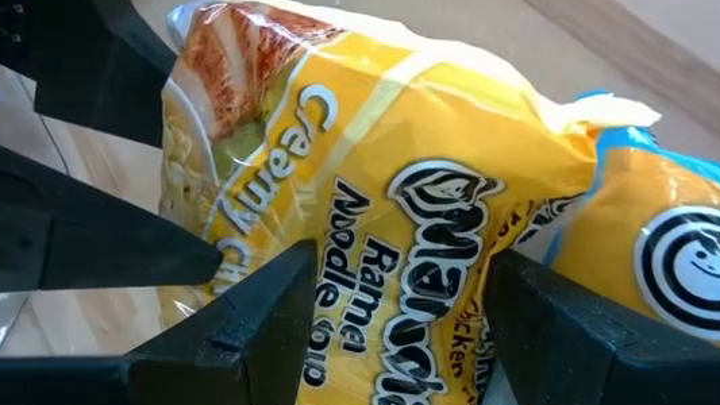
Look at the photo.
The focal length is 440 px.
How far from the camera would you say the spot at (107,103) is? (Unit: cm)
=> roughly 12.6 cm
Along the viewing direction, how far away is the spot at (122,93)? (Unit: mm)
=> roughly 123 mm
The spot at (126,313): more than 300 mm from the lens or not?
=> no
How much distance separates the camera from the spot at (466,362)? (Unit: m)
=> roughly 0.093 m
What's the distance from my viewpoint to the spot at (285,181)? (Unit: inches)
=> roughly 3.6 in
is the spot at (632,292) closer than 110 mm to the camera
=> yes
